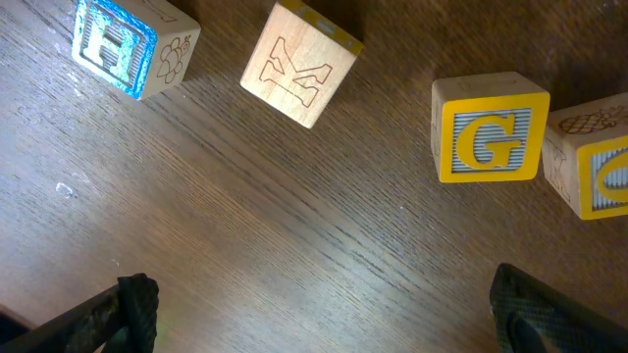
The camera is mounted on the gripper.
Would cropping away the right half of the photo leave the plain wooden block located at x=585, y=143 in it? no
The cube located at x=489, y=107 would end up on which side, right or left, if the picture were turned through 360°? right
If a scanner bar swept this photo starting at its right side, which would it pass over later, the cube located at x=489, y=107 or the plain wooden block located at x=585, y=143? the cube
